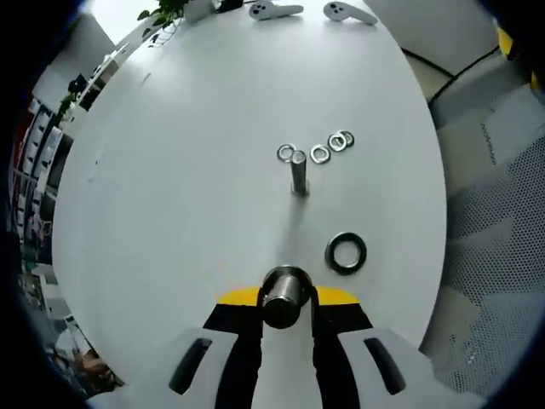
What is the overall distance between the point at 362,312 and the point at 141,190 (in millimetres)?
261

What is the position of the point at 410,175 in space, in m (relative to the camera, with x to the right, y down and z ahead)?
(0.130, -0.033, 0.151)

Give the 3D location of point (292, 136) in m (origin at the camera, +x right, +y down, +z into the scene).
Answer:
(0.008, -0.071, 0.172)

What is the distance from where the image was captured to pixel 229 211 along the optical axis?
0.163 meters

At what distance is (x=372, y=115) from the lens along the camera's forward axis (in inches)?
6.66

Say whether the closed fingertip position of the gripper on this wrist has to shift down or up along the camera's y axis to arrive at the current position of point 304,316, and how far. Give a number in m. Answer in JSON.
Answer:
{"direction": "down", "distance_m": 0.045}

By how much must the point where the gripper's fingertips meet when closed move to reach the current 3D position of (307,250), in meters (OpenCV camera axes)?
(0.023, -0.014, 0.024)

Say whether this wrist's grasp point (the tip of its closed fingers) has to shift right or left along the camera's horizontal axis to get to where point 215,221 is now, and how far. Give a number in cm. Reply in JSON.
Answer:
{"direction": "left", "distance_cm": 6.3}

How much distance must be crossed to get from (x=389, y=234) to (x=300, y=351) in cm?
13.7

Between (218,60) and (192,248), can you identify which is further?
(218,60)

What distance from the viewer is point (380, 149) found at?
160mm

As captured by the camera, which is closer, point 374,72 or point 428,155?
point 428,155

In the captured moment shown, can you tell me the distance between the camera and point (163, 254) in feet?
0.529

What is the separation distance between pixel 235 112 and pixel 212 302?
0.682 ft

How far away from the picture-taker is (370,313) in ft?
0.427

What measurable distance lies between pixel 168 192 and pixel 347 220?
19.2 cm

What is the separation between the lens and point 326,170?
0.528ft

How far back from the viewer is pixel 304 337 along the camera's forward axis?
0.132 meters

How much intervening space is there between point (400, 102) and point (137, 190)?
36.9 centimetres

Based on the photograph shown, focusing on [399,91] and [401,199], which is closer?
[401,199]

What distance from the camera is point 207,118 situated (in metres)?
0.191

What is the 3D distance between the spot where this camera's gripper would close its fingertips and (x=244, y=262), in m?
0.042

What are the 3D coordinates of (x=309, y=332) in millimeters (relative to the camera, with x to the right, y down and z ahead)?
(23, 112, 133)

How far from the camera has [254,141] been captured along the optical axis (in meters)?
0.175

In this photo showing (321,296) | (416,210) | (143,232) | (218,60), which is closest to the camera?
(321,296)

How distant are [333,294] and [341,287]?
59 millimetres

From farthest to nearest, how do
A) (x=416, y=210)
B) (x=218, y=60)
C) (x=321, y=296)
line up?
(x=218, y=60) > (x=416, y=210) > (x=321, y=296)
